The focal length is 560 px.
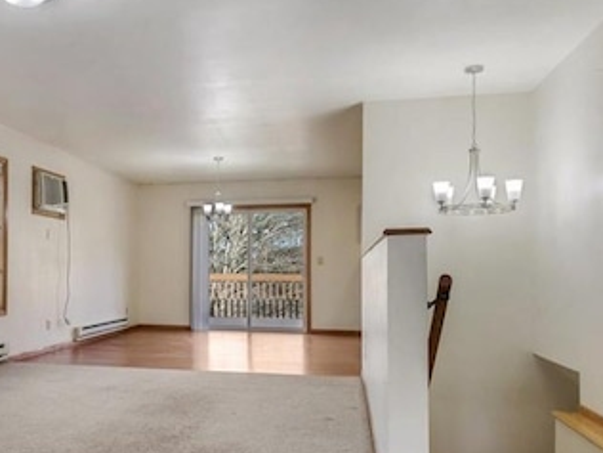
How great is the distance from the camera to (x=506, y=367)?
4998mm

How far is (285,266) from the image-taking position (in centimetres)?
942

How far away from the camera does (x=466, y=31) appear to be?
3742 millimetres

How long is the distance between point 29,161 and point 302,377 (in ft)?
12.2

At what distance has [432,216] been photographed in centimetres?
514

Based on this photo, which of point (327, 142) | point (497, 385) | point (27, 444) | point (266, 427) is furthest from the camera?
point (327, 142)

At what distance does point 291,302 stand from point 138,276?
2.62 meters

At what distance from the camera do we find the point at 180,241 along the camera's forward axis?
9.31 meters

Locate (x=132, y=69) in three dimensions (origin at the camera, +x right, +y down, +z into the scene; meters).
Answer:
(-1.25, -1.15, 3.98)

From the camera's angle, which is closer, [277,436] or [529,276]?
[277,436]

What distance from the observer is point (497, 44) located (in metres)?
4.01

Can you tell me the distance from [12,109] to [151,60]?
192 centimetres

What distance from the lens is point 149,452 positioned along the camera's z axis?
9.20 feet

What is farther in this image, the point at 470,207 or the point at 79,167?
the point at 79,167

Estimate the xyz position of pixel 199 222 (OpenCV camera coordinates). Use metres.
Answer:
(-1.76, -0.06, 9.36)

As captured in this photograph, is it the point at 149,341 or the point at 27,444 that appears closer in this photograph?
the point at 27,444

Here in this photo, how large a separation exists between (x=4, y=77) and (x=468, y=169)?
152 inches

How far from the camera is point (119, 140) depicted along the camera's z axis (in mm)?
6182

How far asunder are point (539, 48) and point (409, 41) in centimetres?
92

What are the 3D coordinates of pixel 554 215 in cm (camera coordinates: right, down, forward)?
(178, -7, 455)

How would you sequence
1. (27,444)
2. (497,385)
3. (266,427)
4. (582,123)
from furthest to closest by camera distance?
(497,385) → (582,123) → (266,427) → (27,444)

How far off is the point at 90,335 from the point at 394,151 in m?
4.69

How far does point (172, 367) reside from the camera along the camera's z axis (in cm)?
538
